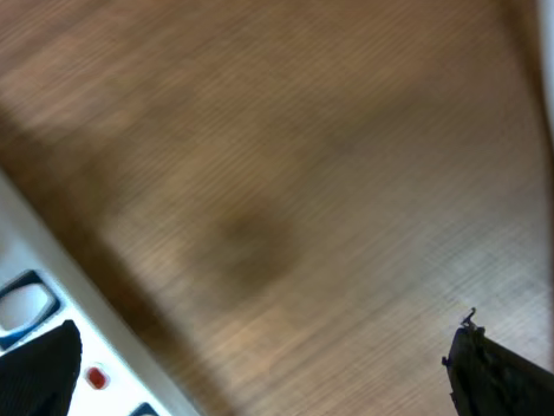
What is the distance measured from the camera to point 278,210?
138 millimetres

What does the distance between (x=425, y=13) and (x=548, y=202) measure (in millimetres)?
85

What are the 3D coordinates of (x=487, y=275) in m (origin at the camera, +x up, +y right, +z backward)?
(-0.026, 0.080, -0.148)

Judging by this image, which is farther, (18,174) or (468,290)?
(468,290)

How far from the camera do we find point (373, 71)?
5.44 inches

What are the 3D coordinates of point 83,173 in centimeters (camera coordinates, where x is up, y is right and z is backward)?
(1.2, -6.7, -13.0)

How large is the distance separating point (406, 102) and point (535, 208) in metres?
0.065

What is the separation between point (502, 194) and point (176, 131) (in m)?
0.123

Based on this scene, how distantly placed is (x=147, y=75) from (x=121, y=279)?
0.072m

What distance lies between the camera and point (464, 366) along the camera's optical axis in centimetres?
9.0

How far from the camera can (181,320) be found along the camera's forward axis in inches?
5.40

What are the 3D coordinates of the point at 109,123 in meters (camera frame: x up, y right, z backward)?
(0.029, -0.058, -0.130)

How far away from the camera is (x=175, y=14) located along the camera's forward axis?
0.425ft

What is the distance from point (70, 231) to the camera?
0.131 m

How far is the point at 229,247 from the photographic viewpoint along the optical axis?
137mm

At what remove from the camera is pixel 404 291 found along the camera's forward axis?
145 mm

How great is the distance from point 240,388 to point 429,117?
0.121 m

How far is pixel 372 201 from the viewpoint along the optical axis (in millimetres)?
141

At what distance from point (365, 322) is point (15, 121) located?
143 millimetres
